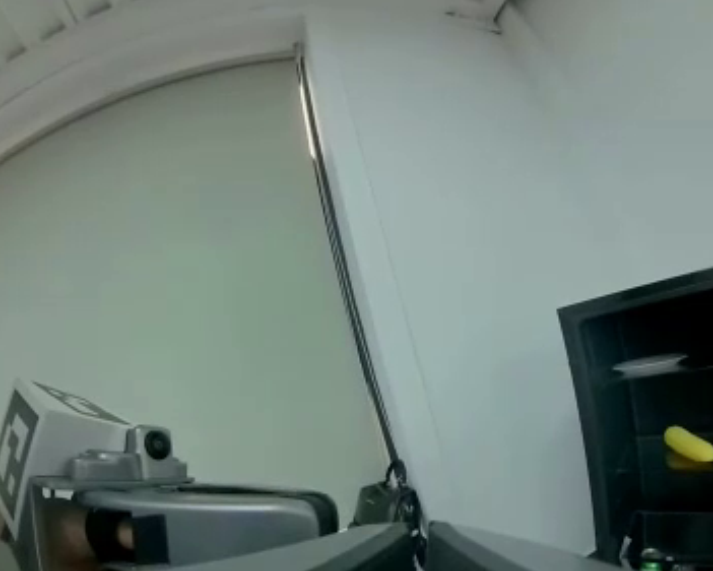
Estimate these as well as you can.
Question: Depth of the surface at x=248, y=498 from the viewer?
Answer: 10.3 cm

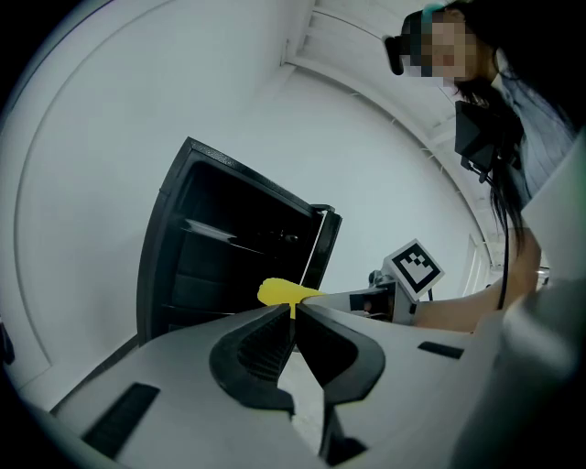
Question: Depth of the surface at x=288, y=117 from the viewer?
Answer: 98.3 cm

